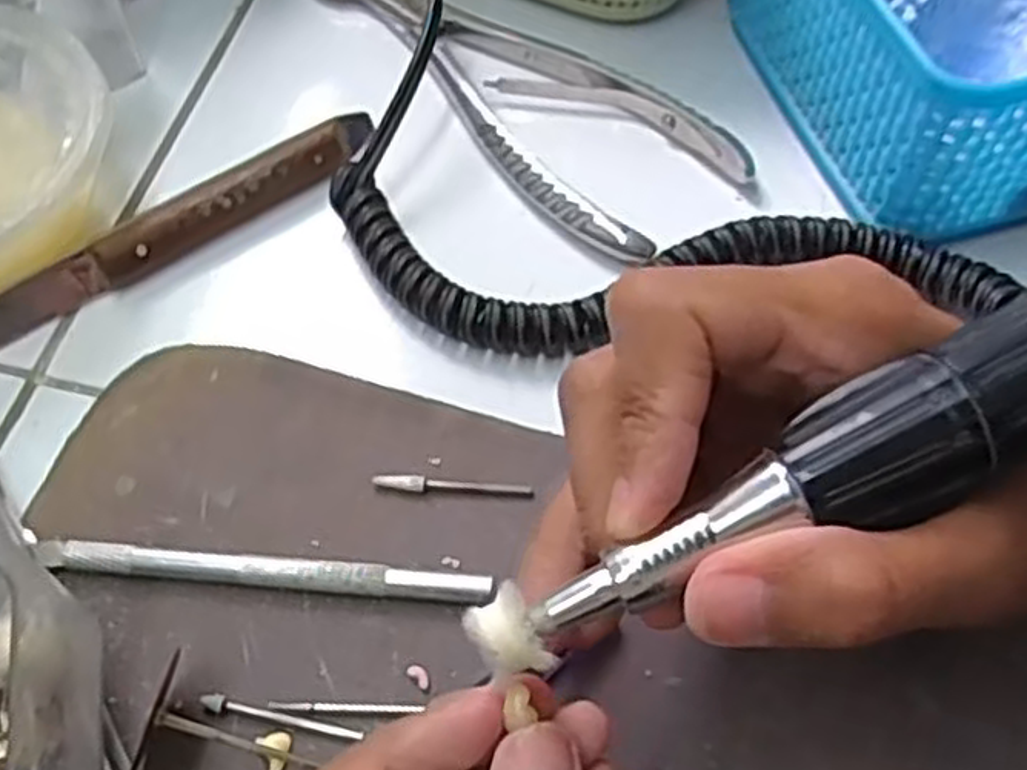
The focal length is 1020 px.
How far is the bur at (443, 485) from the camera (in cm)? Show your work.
Endpoints: (372, 480), (534, 495)
Physical size ≈ 4.5 cm
Apparent size = √((534 - 372)² + (495 - 480)²) = 163 px
Depth = focal length × physical size / apparent size = 1020 × 4.5 / 163 = 28.2 cm
